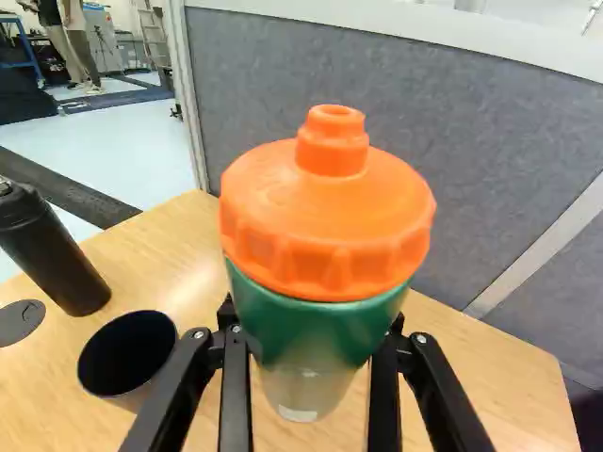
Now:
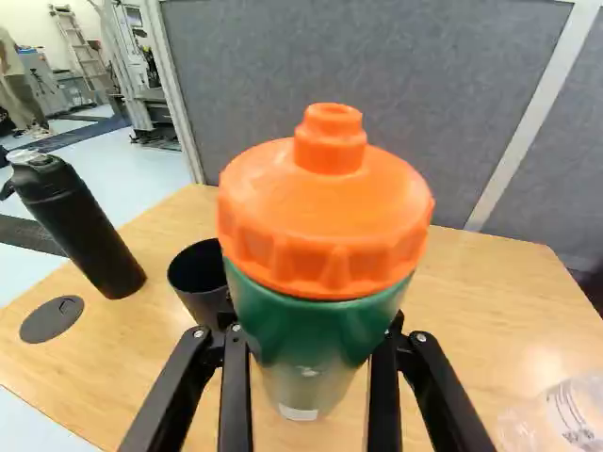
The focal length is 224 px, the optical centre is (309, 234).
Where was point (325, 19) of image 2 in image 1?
[351, 59]
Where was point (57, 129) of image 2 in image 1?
[108, 88]
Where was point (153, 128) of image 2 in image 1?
hidden
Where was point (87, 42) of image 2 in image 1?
[152, 8]
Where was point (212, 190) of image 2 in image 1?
[212, 202]
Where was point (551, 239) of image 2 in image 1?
[560, 348]
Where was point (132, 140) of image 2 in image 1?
[172, 114]
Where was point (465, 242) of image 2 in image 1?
[460, 330]
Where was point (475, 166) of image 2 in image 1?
[491, 251]
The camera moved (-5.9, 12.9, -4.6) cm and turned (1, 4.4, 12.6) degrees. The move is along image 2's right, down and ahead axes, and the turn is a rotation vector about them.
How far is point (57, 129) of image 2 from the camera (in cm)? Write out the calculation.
In image 1: (108, 88)
Lens distortion: too large to triangulate
Estimated depth ≈ 364.6 cm
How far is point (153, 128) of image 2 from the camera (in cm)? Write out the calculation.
In image 1: hidden, so can't triangulate
Estimated depth ≈ 291.0 cm
